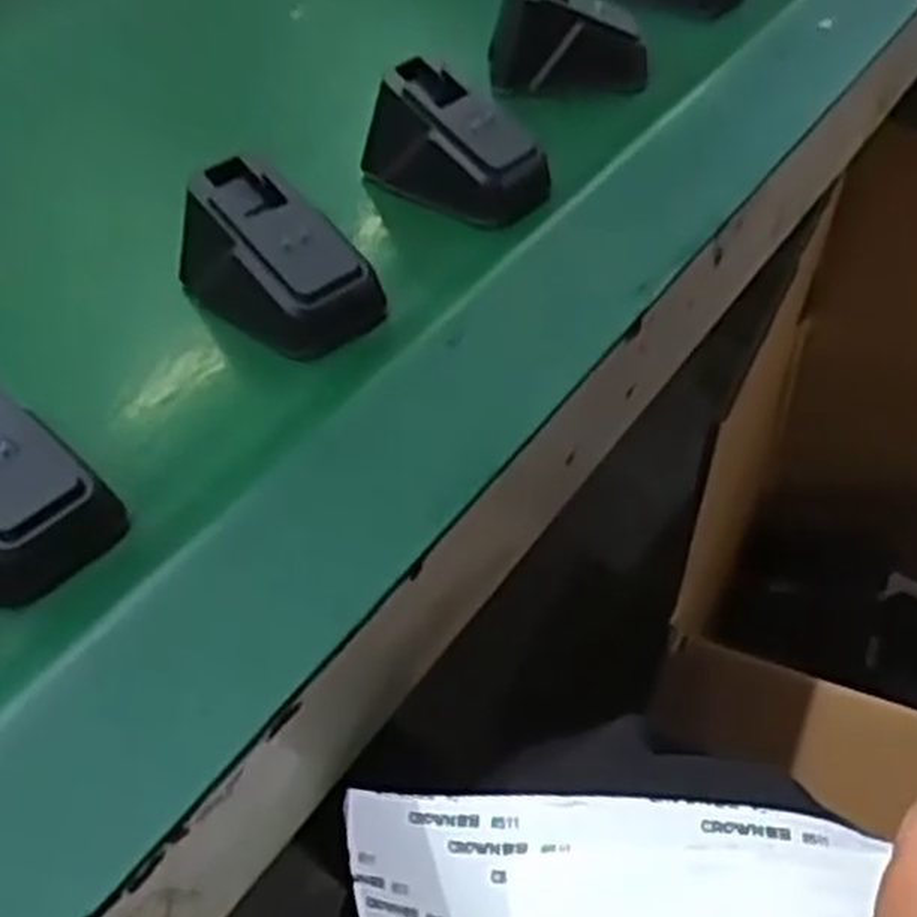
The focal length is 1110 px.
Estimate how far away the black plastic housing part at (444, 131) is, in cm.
42.5
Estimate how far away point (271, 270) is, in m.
0.348
